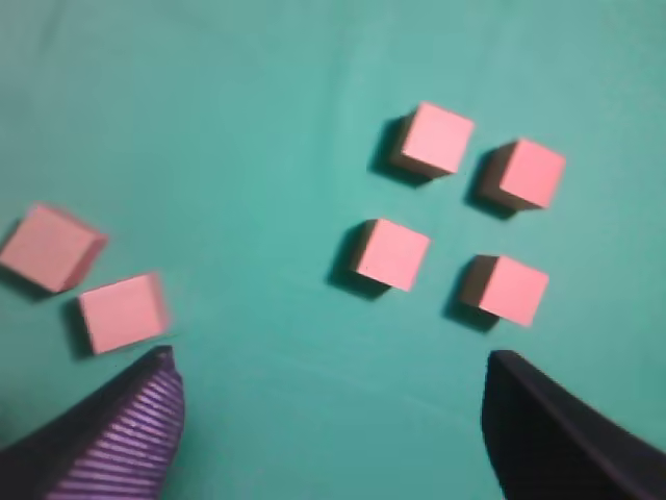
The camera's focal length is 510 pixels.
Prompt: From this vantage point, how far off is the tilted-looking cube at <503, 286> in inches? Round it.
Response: 11in

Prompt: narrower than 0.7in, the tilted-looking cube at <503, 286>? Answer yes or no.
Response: no

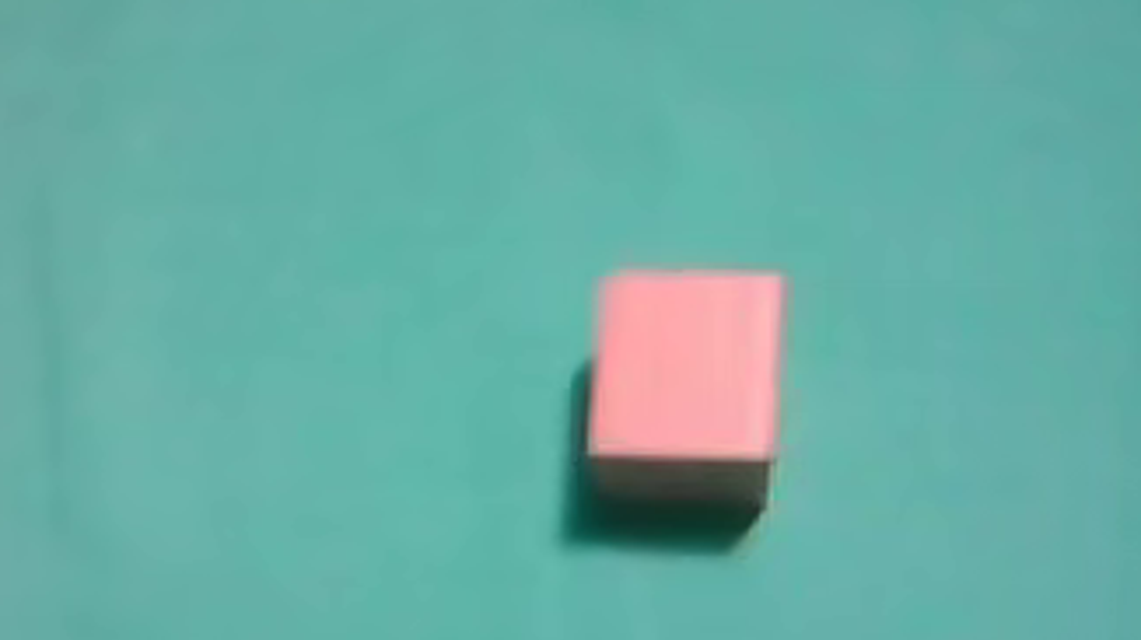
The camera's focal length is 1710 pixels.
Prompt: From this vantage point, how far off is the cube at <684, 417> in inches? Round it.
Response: 11in

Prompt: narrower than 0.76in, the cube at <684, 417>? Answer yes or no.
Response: no

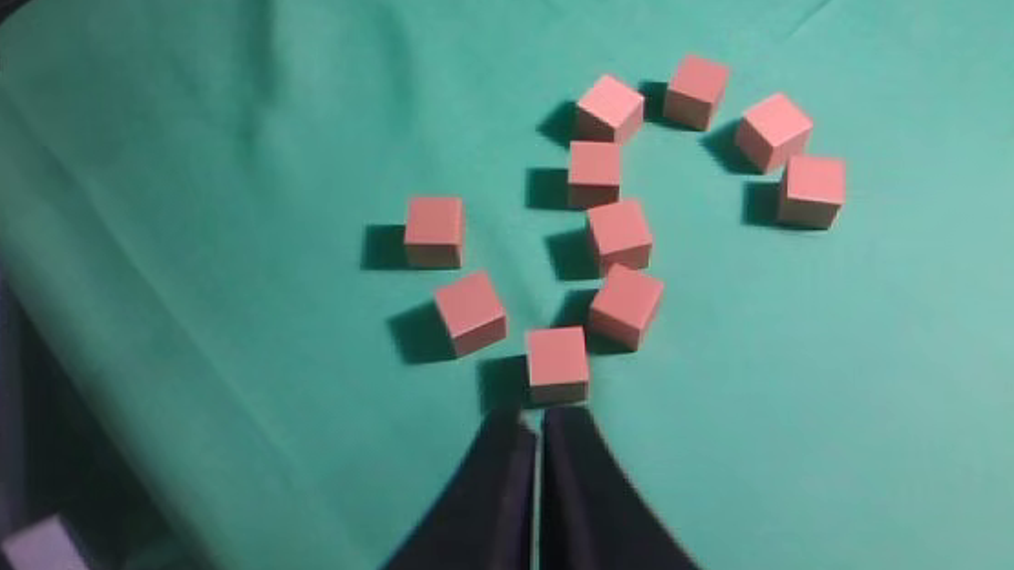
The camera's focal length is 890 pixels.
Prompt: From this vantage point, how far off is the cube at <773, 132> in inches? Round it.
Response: 21in

